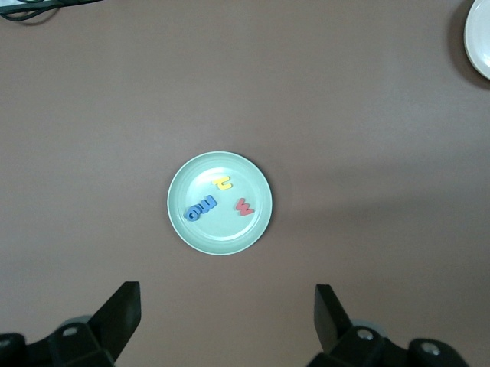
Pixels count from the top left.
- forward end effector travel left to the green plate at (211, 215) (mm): 421
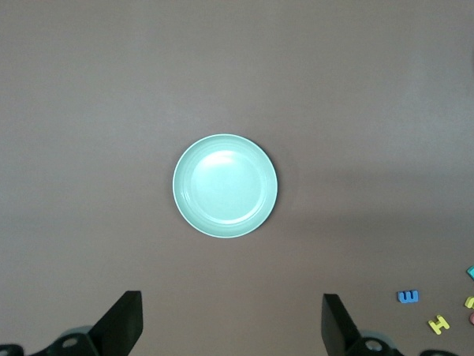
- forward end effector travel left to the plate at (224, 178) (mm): 442
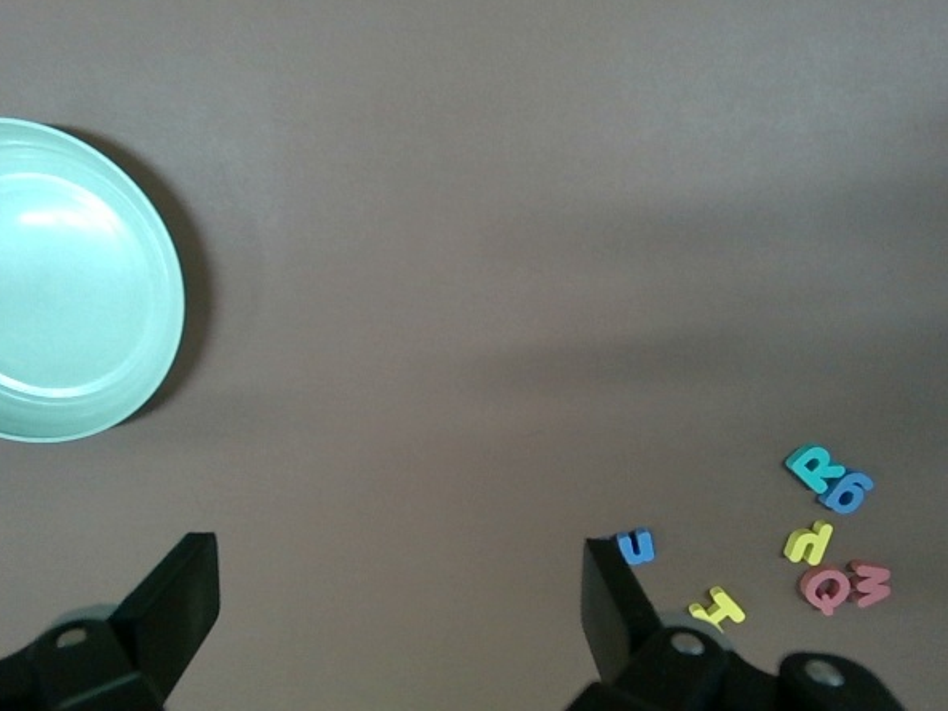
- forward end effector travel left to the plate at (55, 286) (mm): 237
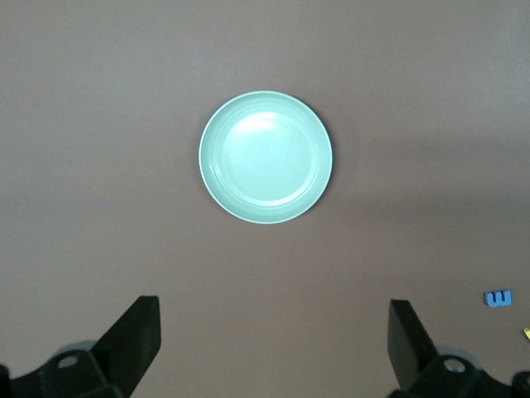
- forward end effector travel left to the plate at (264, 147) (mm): 442
